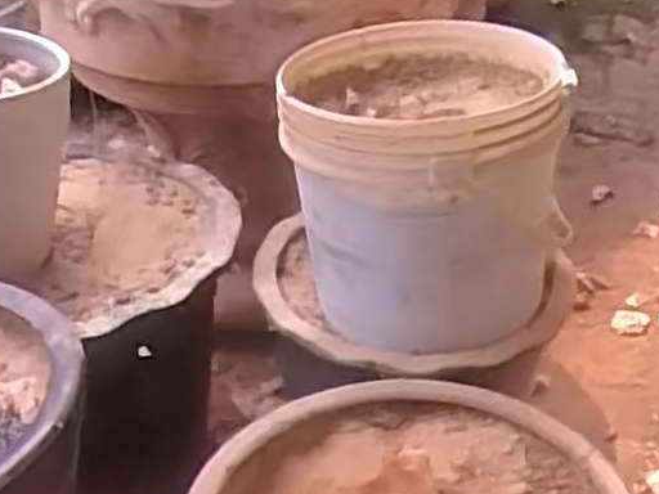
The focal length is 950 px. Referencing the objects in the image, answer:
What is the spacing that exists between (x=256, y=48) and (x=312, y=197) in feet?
0.933

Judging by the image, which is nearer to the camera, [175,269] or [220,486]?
[220,486]

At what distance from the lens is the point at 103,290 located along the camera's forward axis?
0.890 meters

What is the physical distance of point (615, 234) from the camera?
168.2 centimetres

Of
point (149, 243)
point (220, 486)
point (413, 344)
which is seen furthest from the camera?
point (149, 243)

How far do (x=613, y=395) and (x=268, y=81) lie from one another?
0.655 meters

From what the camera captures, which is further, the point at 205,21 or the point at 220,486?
the point at 205,21

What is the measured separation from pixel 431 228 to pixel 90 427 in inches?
13.67

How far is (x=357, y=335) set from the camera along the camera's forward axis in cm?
86.7

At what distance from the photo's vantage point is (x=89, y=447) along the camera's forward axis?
841mm

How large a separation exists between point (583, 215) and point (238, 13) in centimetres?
92.6

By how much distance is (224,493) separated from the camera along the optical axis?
741 mm

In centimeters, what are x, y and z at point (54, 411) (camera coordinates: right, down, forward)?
(-17.2, 10.3, 60.1)

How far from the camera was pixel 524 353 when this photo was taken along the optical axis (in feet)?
2.802

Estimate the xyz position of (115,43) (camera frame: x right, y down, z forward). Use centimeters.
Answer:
(-24.4, -23.3, 109.3)

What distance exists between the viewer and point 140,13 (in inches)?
41.08

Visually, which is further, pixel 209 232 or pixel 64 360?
pixel 209 232

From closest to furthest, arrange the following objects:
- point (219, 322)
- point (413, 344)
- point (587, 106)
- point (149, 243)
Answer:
point (413, 344)
point (149, 243)
point (219, 322)
point (587, 106)

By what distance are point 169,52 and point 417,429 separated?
52.8 cm

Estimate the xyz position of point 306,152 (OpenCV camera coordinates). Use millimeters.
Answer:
(-19, -79, 794)

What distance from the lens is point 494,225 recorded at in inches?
30.80

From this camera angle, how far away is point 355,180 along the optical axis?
2.543ft

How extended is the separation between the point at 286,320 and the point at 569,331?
0.687m
